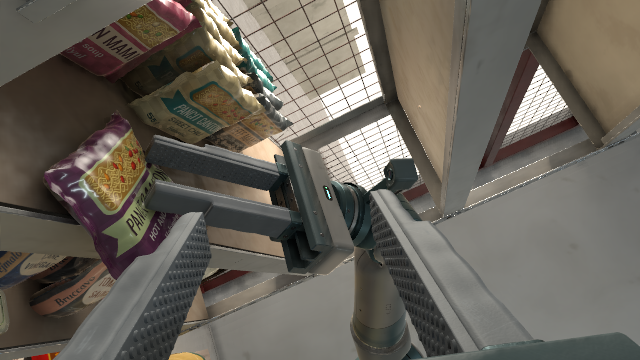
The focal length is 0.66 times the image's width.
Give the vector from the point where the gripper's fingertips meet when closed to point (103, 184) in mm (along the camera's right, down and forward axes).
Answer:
(-125, -19, 68)

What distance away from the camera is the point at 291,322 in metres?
2.334

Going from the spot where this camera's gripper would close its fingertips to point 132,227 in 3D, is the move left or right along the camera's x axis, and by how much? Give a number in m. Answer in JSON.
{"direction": "left", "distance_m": 0.111}

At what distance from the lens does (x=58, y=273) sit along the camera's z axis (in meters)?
0.605

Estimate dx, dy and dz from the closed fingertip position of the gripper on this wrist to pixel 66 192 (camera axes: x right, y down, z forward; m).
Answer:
(-0.137, -0.014, 0.048)

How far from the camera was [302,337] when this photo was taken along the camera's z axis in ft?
7.544

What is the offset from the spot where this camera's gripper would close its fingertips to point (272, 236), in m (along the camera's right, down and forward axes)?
(-0.028, 0.029, 0.175)

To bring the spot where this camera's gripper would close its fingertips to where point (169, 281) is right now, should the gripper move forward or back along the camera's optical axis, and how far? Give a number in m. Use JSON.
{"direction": "back", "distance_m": 0.061}

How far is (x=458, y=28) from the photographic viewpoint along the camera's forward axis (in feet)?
0.829

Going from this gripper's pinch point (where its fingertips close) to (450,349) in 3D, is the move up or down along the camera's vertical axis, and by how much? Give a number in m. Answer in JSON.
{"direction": "down", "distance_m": 0.019}

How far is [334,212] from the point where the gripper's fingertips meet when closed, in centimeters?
19.6

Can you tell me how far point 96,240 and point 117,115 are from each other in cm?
12.1

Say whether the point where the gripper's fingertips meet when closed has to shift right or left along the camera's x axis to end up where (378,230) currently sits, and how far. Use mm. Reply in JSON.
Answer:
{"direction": "right", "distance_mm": 41}

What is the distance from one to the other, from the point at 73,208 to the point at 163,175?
0.359 feet

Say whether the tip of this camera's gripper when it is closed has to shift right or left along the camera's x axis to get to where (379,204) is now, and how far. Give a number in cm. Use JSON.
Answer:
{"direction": "right", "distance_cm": 4.1}

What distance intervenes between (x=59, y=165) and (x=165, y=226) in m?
0.088

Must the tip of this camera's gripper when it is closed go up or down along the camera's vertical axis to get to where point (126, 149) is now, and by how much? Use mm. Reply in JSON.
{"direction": "up", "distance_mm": 44}

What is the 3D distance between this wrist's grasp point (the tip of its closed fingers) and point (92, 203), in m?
0.140

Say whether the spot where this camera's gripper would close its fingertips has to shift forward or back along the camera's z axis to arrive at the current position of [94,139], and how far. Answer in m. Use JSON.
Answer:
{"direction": "forward", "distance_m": 0.089}

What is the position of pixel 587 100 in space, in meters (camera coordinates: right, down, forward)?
(0.560, -0.167, 0.889)
